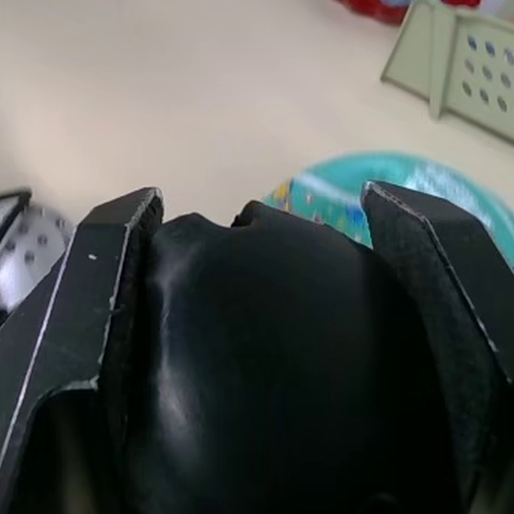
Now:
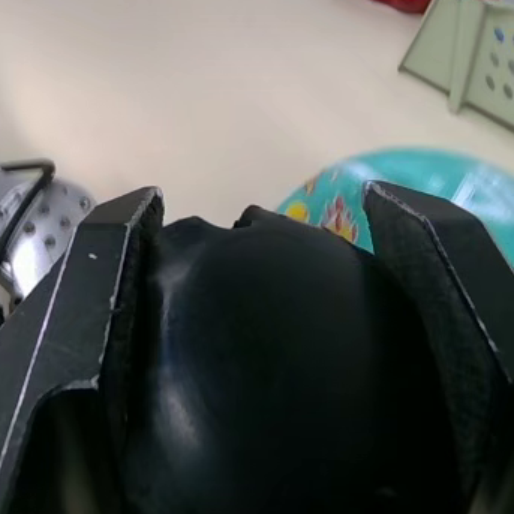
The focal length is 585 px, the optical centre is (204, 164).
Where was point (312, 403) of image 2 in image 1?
on the gripper
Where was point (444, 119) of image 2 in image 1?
[426, 124]
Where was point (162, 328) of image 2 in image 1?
on the gripper
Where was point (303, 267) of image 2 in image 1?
on the gripper
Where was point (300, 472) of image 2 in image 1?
on the gripper
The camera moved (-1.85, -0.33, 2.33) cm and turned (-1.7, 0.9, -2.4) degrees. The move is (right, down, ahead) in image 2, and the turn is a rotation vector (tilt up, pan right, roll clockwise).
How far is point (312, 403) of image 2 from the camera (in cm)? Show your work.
Same point in image 1: it moves with the camera, so can't triangulate
Depth ≈ 6.7 cm
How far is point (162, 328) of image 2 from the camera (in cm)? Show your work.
Same point in image 1: it moves with the camera, so can't triangulate
Depth ≈ 7.2 cm
